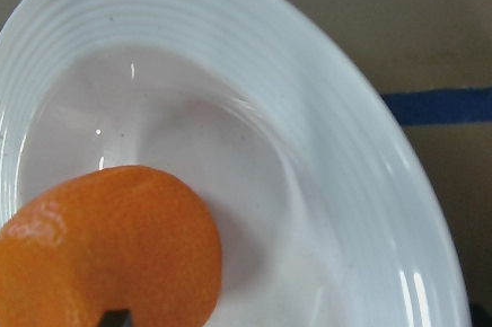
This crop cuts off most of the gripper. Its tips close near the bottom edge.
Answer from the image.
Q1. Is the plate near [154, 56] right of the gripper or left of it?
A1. left

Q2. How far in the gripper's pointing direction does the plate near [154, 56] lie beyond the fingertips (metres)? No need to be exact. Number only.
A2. 0.02

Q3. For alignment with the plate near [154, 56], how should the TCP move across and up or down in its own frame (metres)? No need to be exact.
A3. left 0.04, up 0.08

